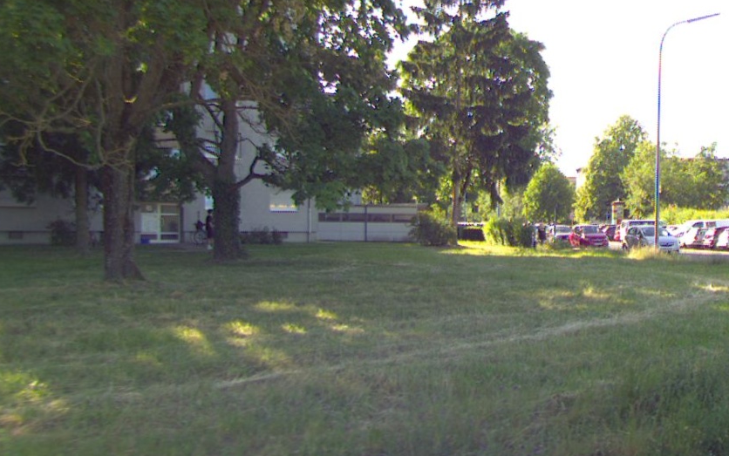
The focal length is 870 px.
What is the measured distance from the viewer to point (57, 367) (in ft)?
24.9

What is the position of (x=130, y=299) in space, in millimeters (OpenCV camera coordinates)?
(-3184, 957, 12711)

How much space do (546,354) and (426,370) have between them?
1383 millimetres

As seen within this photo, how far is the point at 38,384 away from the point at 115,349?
1628 millimetres

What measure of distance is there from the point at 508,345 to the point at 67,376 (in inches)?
145

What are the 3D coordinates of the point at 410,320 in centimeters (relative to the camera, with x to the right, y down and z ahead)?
(57, 107, 1047)

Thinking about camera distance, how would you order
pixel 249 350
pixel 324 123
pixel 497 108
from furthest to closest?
pixel 497 108
pixel 324 123
pixel 249 350

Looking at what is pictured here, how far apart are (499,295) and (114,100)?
7.56m

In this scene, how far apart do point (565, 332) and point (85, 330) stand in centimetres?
507

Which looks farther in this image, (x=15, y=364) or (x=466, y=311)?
(x=466, y=311)

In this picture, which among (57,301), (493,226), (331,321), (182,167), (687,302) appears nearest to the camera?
(331,321)

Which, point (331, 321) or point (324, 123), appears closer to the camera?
point (331, 321)

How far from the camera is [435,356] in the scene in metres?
7.53

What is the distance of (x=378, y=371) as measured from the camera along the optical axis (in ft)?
22.3

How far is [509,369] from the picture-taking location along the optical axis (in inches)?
271

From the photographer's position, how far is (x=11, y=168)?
39.0m

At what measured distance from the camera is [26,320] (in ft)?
35.0

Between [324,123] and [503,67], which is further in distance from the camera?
[503,67]

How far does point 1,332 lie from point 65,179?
24043 mm

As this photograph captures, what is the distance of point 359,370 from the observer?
693 centimetres

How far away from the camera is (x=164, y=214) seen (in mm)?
46208

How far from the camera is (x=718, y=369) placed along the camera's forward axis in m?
6.04

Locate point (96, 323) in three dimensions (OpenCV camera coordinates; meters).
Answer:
(-3.01, 1.05, 10.51)
